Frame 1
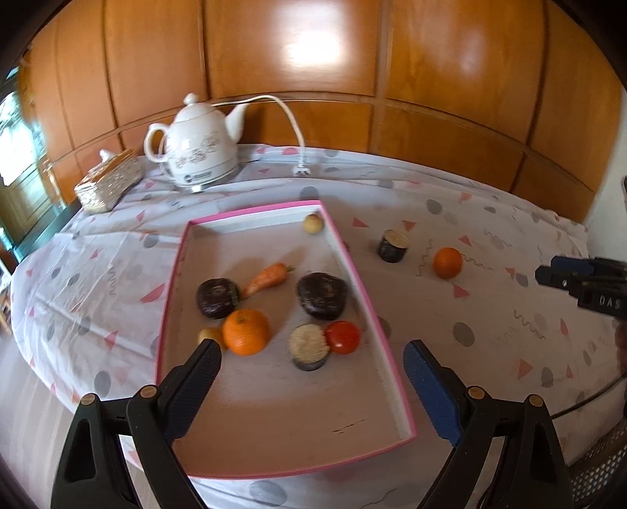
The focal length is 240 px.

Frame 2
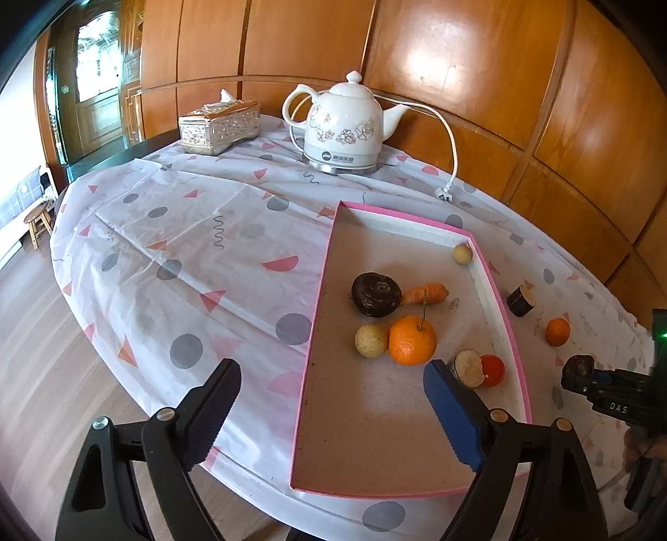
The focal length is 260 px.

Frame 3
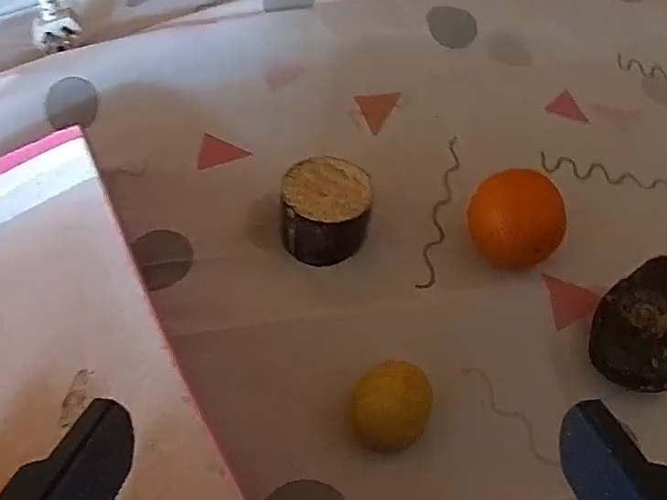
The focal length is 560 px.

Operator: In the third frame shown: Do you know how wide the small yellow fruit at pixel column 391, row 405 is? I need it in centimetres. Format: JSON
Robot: {"estimate_cm": 2.7}
